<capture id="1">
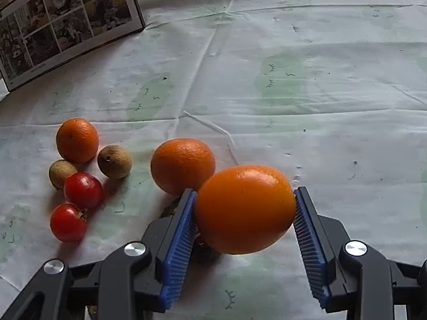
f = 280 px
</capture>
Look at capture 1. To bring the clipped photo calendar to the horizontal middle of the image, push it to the right.
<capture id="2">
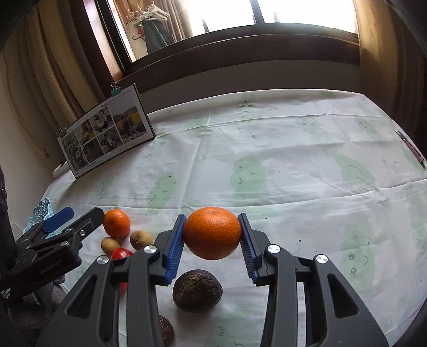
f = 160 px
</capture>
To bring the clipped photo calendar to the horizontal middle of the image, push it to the right.
